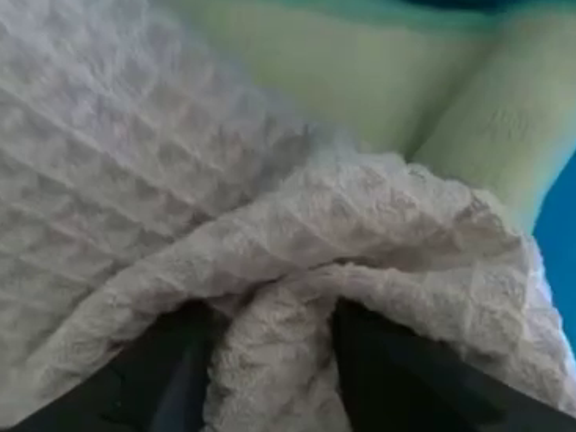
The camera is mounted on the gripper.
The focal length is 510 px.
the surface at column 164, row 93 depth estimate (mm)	90
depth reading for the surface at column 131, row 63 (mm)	86
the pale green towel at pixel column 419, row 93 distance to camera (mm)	119
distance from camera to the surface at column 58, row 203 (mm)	86
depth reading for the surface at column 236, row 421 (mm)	93
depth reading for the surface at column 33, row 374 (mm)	90
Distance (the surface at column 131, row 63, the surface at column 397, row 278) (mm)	58
